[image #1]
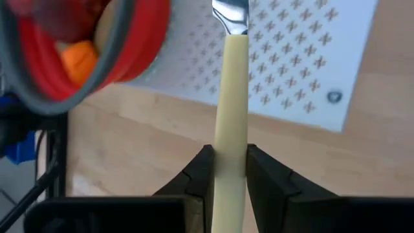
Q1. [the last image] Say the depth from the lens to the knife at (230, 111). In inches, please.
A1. 4.2

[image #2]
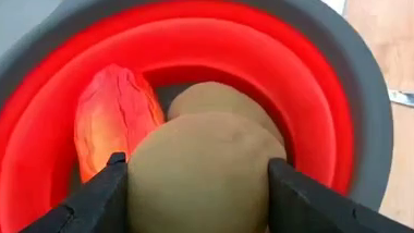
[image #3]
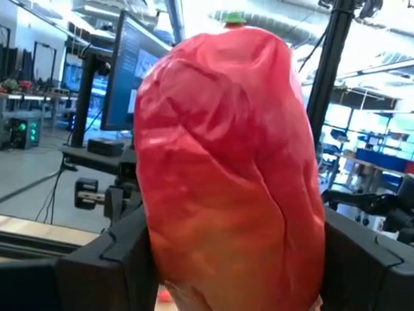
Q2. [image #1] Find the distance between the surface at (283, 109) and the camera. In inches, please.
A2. 6.3

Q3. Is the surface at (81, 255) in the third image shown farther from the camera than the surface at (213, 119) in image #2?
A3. No.

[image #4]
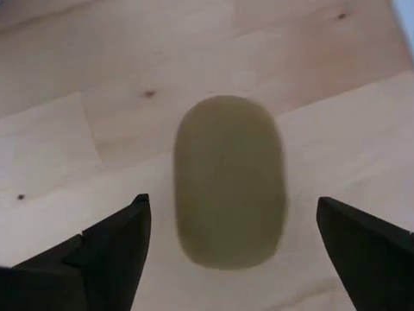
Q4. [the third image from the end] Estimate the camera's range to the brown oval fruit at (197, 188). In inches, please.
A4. 3.6

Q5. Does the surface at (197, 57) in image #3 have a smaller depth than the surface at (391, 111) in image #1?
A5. Yes.

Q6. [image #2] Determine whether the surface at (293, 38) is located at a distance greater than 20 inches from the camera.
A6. No.

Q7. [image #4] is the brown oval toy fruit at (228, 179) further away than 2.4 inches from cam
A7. Yes.

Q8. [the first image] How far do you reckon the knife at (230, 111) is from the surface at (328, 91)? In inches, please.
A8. 3.2

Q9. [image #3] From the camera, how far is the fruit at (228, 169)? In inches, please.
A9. 2.7

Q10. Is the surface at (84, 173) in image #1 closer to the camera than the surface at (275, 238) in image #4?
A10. No.

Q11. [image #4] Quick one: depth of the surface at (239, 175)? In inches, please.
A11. 5.7

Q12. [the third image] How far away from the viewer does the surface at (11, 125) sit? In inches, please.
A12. 177.8

